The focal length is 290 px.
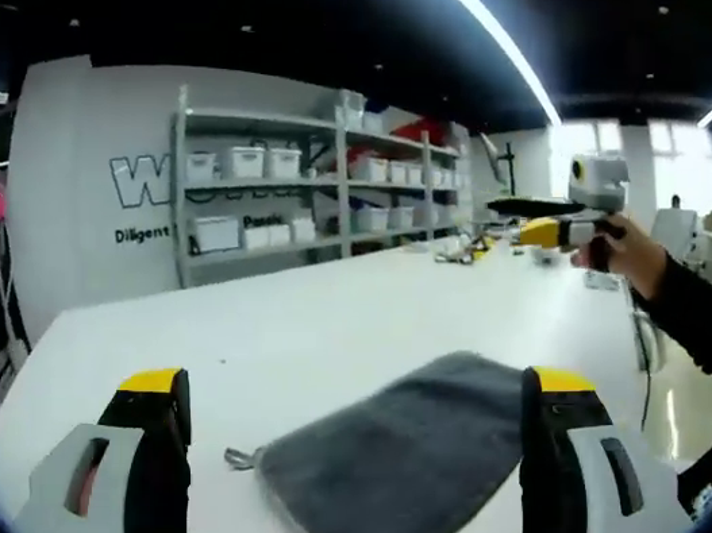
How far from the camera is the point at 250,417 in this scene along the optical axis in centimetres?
31.1

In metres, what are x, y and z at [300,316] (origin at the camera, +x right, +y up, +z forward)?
(-0.131, -0.120, 0.669)

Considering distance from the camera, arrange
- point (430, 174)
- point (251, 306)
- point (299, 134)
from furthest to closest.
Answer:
point (430, 174)
point (299, 134)
point (251, 306)

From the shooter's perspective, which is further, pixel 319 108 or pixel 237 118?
pixel 319 108

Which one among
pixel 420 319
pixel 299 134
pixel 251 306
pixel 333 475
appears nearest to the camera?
pixel 333 475

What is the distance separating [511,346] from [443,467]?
12.54 inches

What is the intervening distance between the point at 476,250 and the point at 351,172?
2125mm

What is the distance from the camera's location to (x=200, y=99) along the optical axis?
6.753 feet

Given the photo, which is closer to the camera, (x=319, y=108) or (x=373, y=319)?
(x=373, y=319)

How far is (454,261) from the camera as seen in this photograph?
1177 mm

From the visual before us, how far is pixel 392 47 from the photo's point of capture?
2.452 metres

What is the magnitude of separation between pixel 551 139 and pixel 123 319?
593.5 cm

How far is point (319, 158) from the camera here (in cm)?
291.4

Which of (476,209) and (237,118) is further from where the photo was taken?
(476,209)

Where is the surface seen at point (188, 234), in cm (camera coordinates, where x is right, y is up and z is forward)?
(-137.7, 24.7, 206.9)

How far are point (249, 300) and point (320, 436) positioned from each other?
60.5 cm

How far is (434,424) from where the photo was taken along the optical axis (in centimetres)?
25.9

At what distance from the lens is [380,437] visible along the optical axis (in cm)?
24.6

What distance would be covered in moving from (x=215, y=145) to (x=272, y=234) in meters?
0.999

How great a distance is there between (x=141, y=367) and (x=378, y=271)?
2.846ft

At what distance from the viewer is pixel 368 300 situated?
766mm

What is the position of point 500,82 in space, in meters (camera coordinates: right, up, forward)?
(2.063, 2.539, 3.057)

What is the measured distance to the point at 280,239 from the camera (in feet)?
8.118
